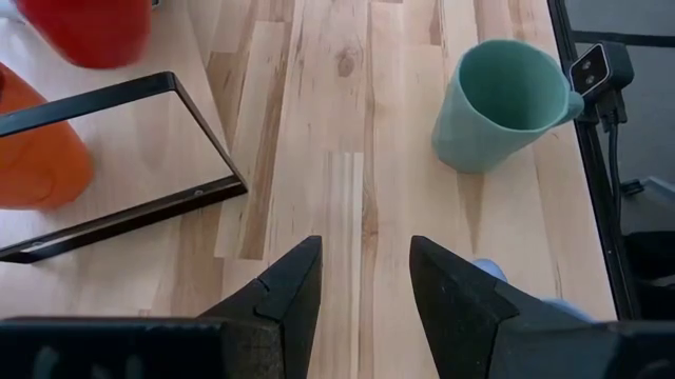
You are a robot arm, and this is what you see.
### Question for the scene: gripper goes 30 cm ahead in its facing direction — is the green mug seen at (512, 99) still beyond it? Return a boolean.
False

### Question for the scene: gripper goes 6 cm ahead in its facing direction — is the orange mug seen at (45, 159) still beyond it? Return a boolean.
True

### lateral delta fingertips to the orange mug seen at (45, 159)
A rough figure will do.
Left: 21 cm.

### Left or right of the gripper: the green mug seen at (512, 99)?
Right.

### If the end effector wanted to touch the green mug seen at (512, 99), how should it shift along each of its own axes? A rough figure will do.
Right: 15 cm, up: 3 cm, forward: 23 cm.

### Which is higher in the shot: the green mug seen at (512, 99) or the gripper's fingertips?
The green mug seen at (512, 99).

